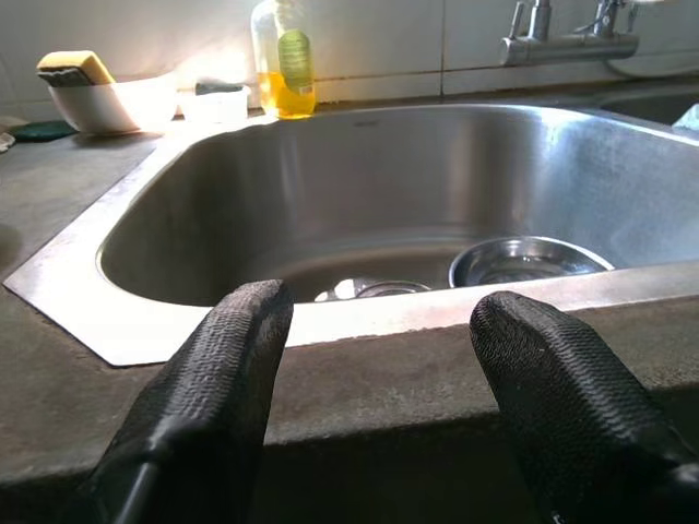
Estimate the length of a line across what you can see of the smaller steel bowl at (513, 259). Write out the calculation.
Real size ~ 14.6 cm
Endpoints: (452, 266), (587, 251)
Size in pixels = sqrt((587 - 452)**2 + (266 - 251)**2) = 136 px
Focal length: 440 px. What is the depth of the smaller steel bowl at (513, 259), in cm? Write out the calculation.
Distance = focal length * real size / size in pixels = 440 * 14.6 / 136 = 47.2 cm
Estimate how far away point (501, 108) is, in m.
0.544
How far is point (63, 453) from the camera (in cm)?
10.9
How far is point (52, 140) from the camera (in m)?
0.512
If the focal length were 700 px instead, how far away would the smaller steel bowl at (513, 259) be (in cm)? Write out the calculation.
Distance = focal length * real size / size in pixels = 700 * 14.6 / 136 = 75.1 cm
